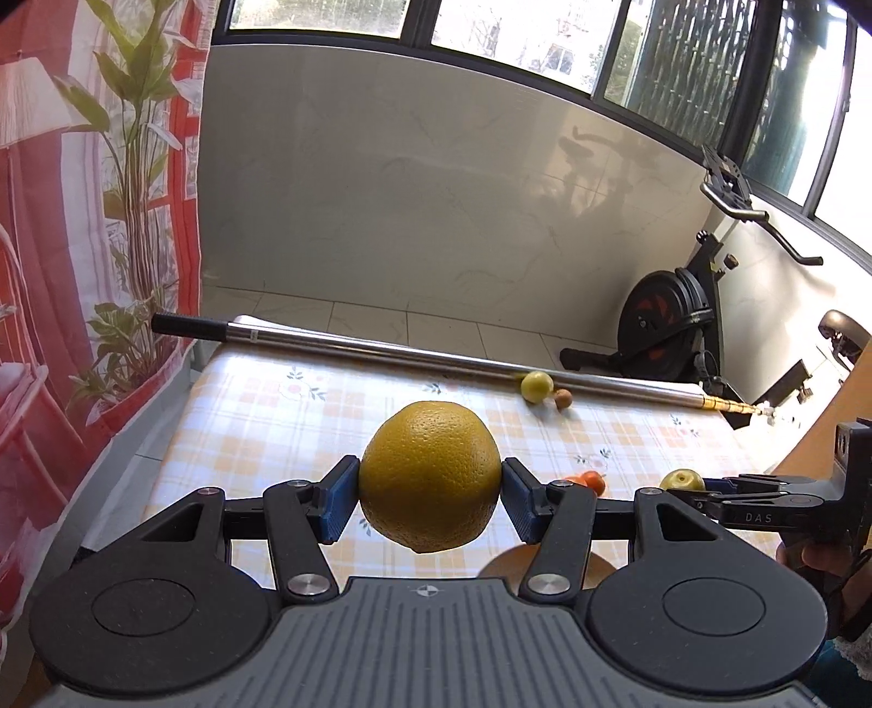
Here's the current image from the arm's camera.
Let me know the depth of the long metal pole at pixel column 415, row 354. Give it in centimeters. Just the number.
57.0
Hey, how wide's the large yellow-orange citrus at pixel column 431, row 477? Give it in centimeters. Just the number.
4.8
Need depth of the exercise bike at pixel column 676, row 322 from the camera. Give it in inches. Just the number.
48.9
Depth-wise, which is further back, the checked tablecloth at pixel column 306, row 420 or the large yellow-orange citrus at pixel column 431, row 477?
checked tablecloth
